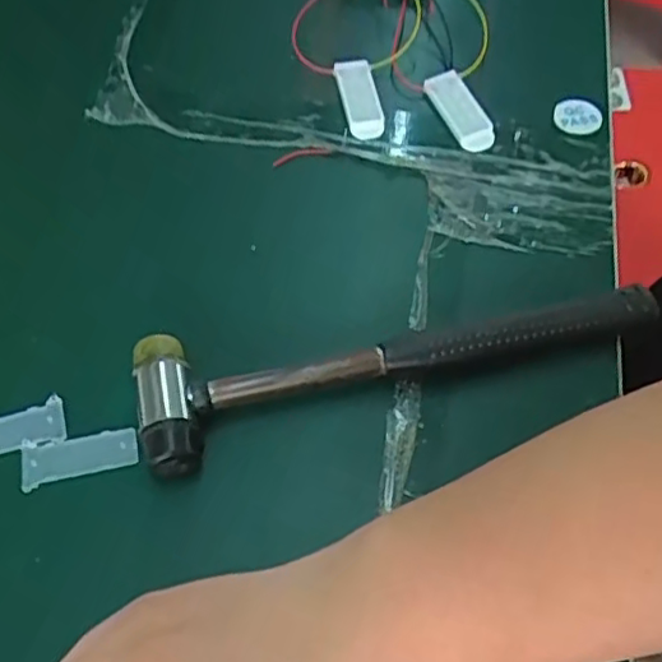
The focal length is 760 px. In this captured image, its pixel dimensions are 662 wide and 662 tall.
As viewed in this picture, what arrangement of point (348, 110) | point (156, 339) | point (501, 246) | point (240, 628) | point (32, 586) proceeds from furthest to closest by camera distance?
point (348, 110) → point (501, 246) → point (156, 339) → point (32, 586) → point (240, 628)

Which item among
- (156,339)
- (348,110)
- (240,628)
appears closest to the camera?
(240,628)

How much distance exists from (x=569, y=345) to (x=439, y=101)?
6.82 inches

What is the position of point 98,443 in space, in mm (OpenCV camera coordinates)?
(-100, 49, 328)

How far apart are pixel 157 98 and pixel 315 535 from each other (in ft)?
0.873

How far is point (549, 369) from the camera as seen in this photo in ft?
1.128

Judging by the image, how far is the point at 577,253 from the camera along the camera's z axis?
1.245ft

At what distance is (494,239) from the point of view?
1.262 feet

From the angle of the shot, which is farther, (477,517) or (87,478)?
(87,478)

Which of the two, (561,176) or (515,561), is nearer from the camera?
(515,561)

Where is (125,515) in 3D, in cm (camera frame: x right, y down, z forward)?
(-8.6, 7.8, 31.7)

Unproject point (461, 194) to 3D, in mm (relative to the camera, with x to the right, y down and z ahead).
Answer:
(69, -72, 400)

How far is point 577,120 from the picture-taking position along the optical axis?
16.98 inches

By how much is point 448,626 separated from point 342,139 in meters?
0.278

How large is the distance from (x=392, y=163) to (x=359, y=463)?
171mm

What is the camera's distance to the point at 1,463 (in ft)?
1.062

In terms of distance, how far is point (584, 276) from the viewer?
0.375 metres

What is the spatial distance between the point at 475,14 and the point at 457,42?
0.063 feet

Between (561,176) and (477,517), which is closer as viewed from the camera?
(477,517)

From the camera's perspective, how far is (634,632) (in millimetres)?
246

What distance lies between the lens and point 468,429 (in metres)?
0.333

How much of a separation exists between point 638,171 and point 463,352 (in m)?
0.526

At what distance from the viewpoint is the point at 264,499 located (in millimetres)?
326
